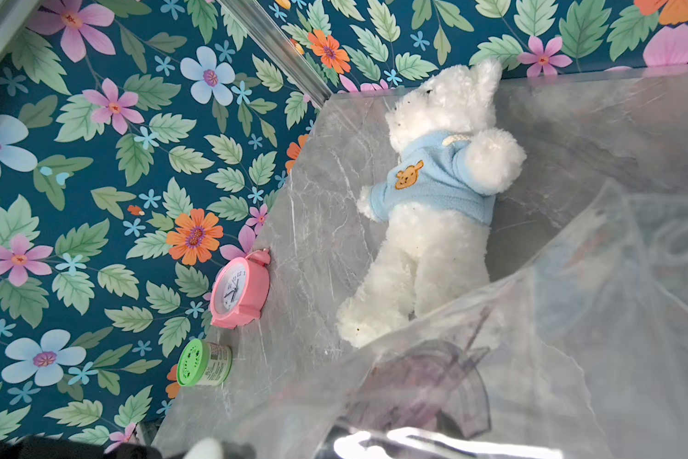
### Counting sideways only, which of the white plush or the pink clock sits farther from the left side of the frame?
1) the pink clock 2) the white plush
2)

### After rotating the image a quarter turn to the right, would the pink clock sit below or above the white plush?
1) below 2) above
2)

